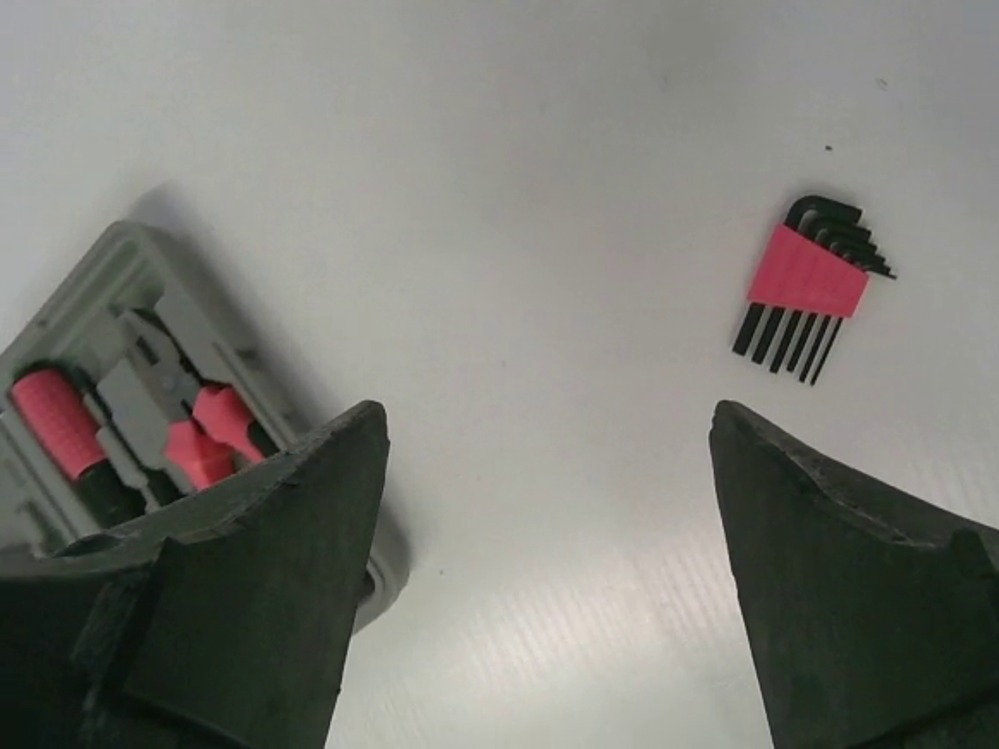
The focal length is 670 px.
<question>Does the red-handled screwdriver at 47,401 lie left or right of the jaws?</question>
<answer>left</answer>
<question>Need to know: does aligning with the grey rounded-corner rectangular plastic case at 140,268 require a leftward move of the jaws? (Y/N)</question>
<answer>Y</answer>
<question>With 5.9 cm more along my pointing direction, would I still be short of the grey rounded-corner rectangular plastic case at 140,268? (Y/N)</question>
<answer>Y</answer>
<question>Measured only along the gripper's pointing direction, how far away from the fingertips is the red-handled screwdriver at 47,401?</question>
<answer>approximately 8.8 cm</answer>
